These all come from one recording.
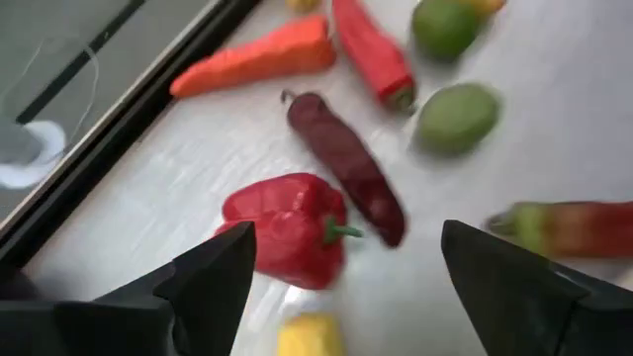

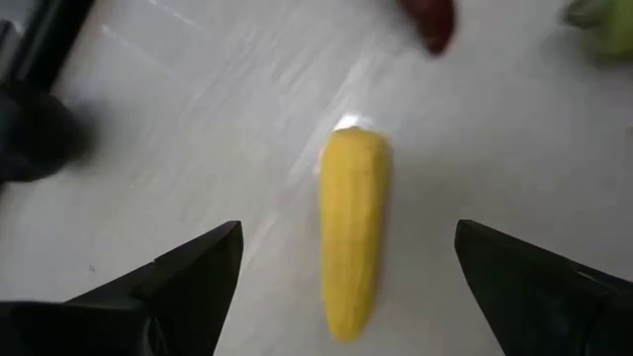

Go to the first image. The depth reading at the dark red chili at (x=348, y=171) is 21.4 centimetres.
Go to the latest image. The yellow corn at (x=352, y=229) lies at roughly 17.7 centimetres from the camera.
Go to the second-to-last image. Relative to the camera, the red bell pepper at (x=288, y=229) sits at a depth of 18.0 centimetres.
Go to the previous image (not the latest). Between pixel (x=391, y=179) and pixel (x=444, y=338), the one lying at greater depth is pixel (x=391, y=179).
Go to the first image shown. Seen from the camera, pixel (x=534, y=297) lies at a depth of 6.6 centimetres.
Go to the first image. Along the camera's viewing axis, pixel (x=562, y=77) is 25.1 centimetres out.
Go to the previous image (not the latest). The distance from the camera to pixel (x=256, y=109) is 27.6 centimetres.
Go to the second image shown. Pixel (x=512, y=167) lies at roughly 18.8 centimetres from the camera.
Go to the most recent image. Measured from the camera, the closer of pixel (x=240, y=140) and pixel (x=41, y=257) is pixel (x=240, y=140).
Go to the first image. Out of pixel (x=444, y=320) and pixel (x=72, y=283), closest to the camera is pixel (x=444, y=320).
